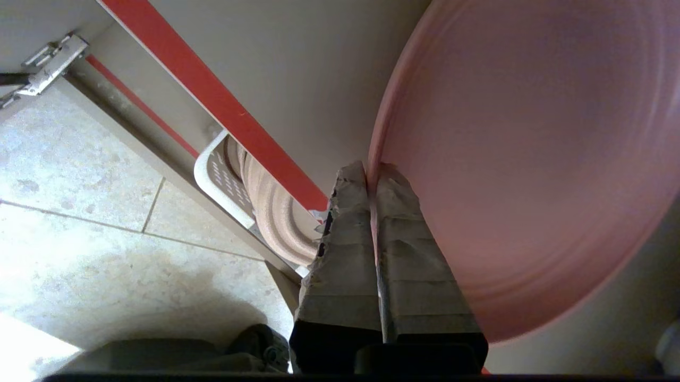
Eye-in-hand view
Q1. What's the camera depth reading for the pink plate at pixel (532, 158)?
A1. 20.3cm

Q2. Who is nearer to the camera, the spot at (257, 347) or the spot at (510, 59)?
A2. the spot at (510, 59)

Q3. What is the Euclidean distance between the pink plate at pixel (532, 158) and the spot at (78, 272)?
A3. 64.4cm

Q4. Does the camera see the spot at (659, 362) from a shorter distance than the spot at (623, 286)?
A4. no

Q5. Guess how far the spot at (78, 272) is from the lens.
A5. 53.9cm

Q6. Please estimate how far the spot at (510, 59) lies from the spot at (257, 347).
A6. 61.6cm

